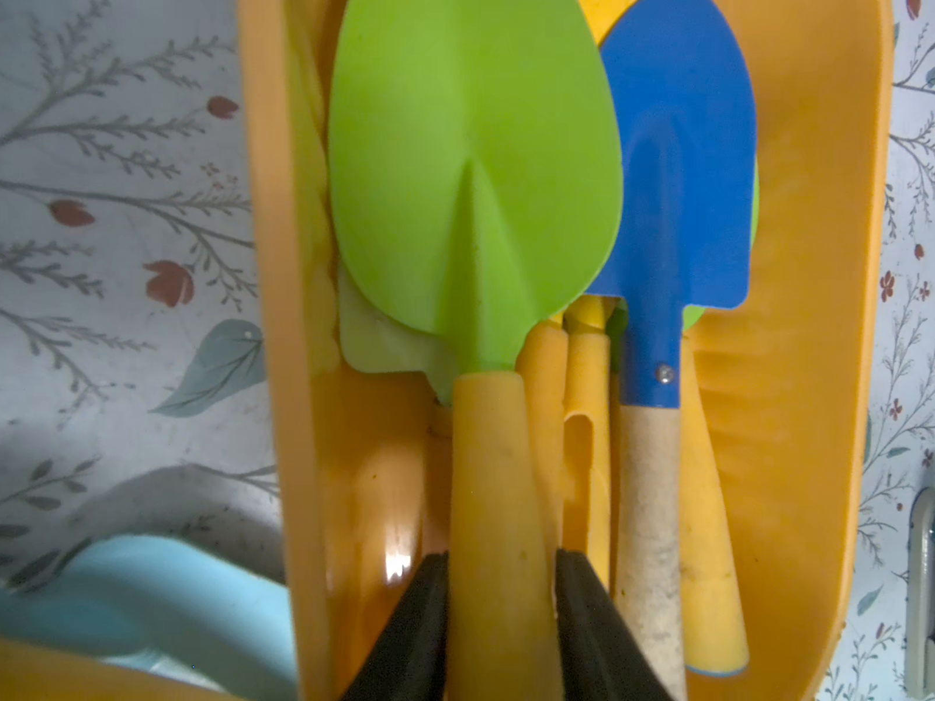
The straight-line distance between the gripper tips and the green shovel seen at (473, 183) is 87 mm.
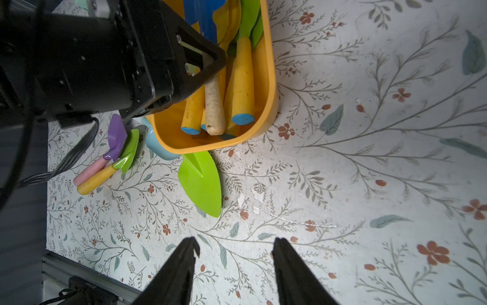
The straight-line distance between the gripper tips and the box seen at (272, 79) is 126 mm.
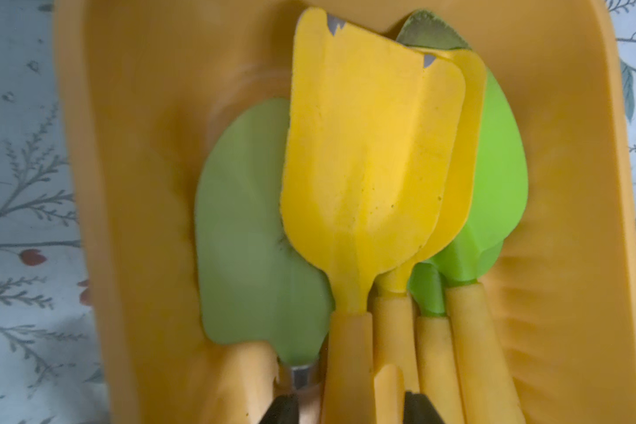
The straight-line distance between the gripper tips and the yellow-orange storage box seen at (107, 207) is 83 mm.
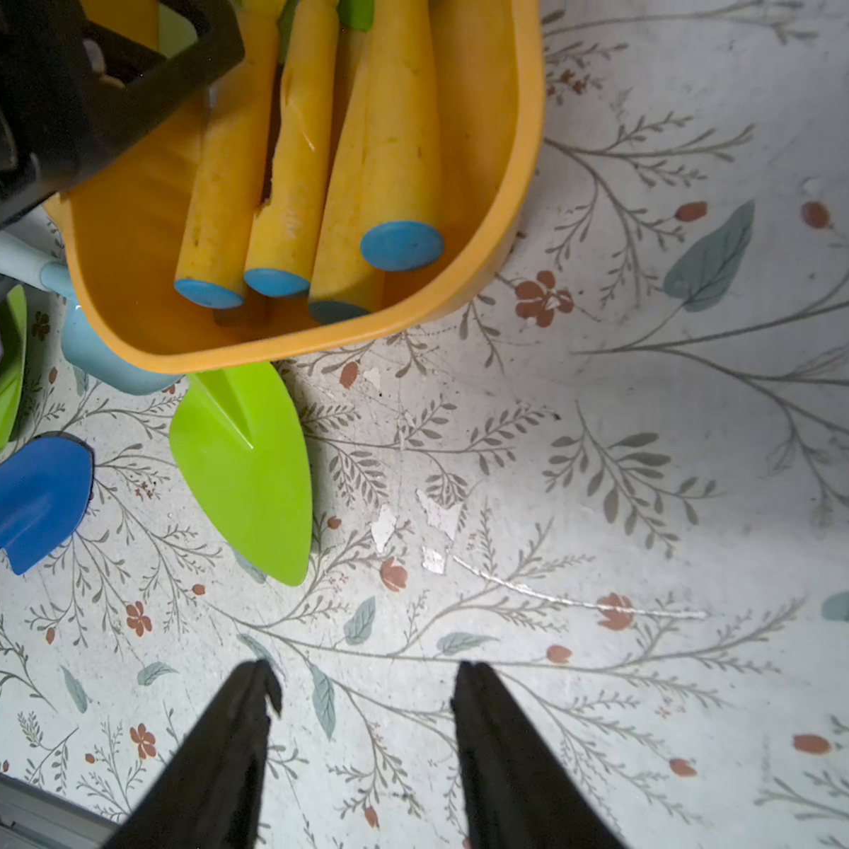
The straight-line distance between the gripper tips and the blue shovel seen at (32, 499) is 277 mm.
